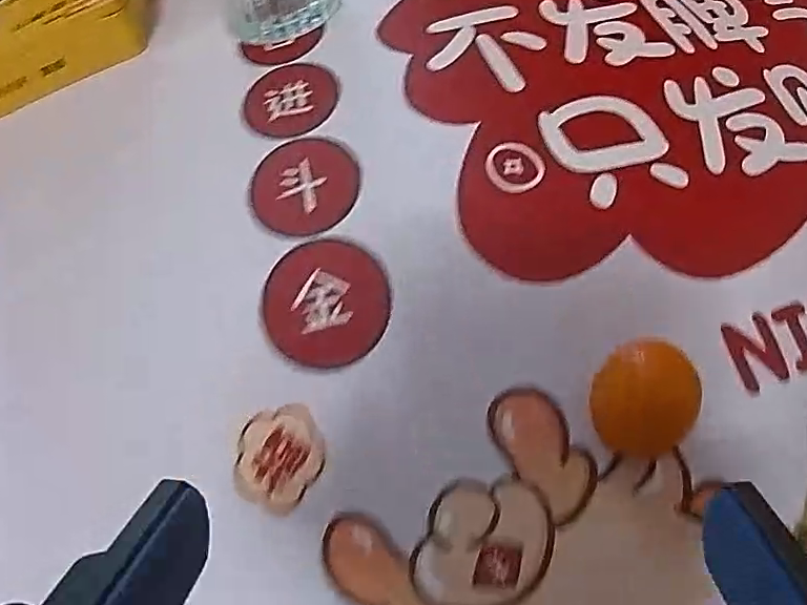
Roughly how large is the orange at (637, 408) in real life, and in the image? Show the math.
True size ≈ 4.0 cm
Edge pixels: (607, 448), (682, 351)
Size in the image = √((682 - 607)² + (448 - 351)²) = 123 px
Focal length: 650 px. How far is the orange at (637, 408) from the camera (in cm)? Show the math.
Depth = focal length × true size / size in the image = 650 × 4.0 / 123 = 21.1 cm
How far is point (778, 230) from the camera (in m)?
0.265
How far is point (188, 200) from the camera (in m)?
0.301
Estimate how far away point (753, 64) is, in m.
0.326
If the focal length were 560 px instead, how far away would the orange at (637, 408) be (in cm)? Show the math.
Depth = focal length × true size / size in the image = 560 × 4.0 / 123 = 18.2 cm
